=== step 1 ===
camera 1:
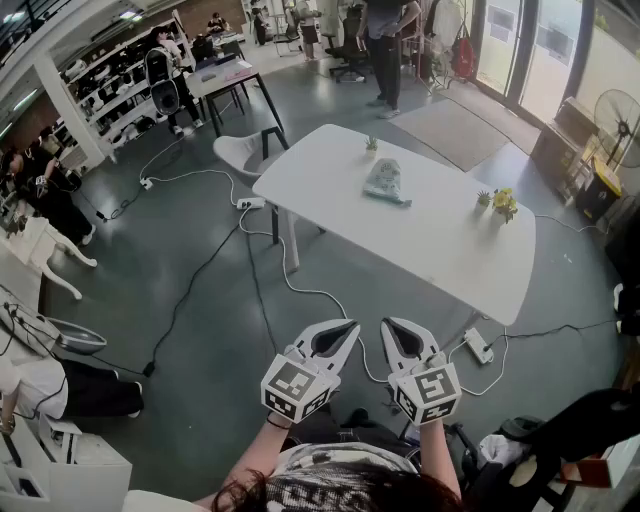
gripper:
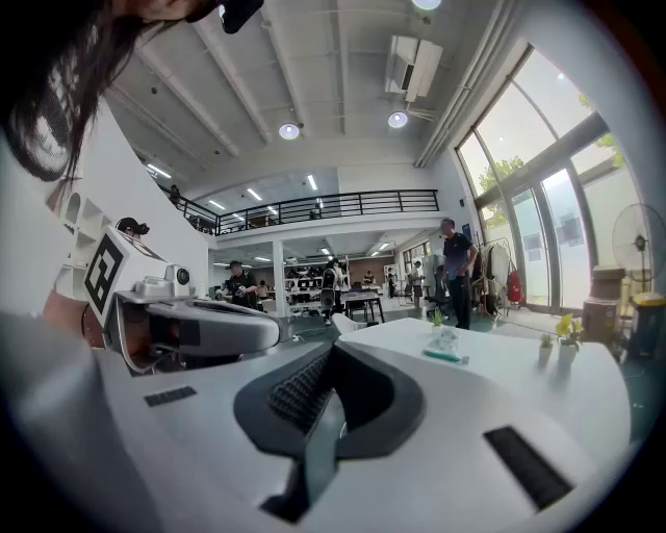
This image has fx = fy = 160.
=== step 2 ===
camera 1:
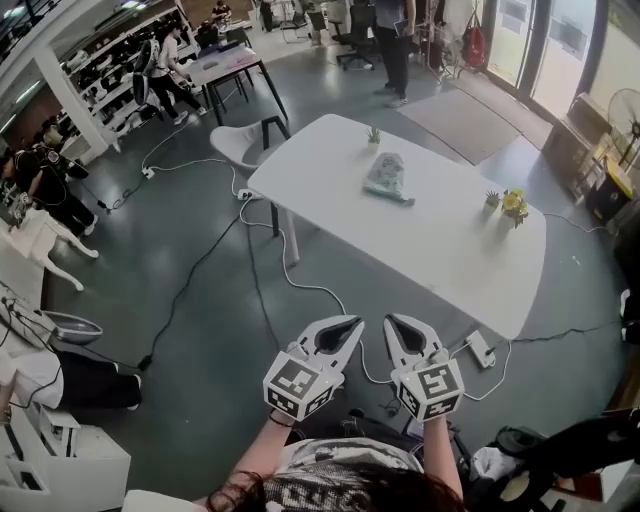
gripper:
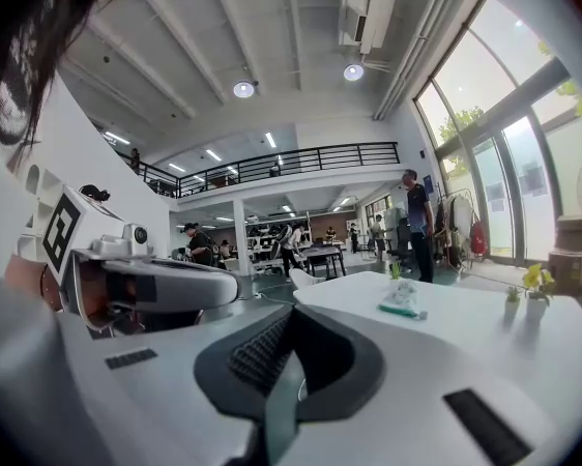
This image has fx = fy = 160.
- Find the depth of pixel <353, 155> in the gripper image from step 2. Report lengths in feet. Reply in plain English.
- It's 13.6ft away.
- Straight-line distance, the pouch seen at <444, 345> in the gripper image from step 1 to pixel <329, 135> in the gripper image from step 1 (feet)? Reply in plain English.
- About 19.1ft apart.
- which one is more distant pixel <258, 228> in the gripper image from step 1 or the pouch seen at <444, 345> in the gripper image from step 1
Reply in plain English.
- Pixel <258, 228> in the gripper image from step 1 is further.
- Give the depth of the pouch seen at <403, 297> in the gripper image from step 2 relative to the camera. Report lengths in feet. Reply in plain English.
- It's 1.6ft away.
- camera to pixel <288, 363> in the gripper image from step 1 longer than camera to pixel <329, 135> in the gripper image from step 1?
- no
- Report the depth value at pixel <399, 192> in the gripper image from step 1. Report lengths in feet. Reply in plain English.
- It's about 14.5ft away.
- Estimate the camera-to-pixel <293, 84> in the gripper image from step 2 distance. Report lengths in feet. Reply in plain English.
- That's 11.9ft.
